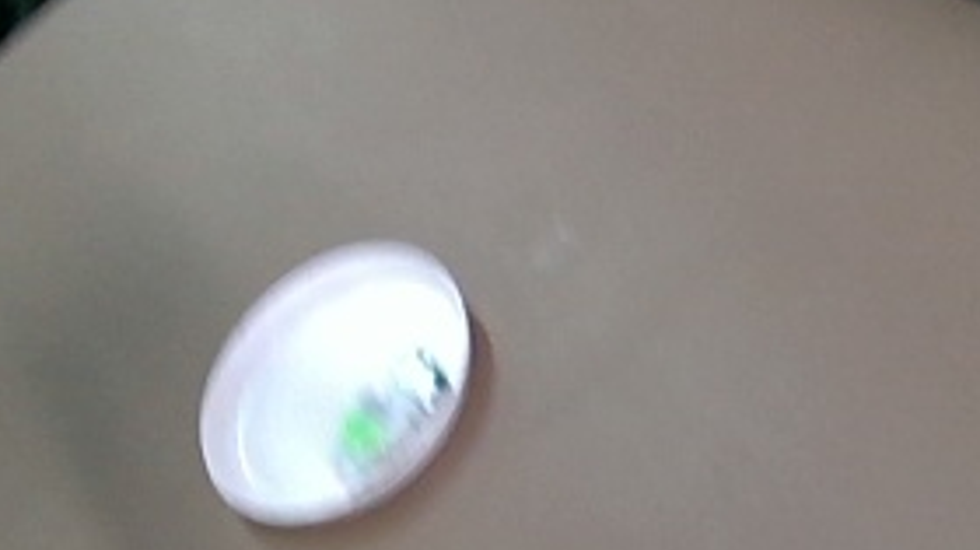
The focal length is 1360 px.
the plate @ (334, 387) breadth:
189 millimetres.
